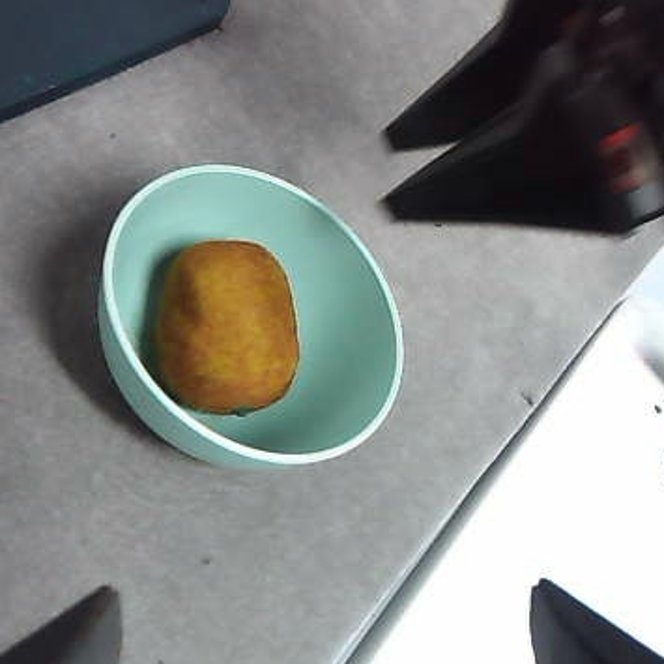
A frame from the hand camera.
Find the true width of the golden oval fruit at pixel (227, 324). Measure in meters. In reality, the golden oval fruit at pixel (227, 324) is 0.054 meters wide.
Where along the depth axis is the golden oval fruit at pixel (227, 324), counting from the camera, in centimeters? Seen from the camera, the golden oval fruit at pixel (227, 324) lies at a depth of 31.2 centimeters.
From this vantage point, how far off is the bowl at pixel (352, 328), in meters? The range from the camera to the bowl at pixel (352, 328) is 0.359 meters.
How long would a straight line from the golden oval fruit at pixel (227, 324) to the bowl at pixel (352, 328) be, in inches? Measured in 3D, the distance from the golden oval fruit at pixel (227, 324) to the bowl at pixel (352, 328) is 2.7 inches.
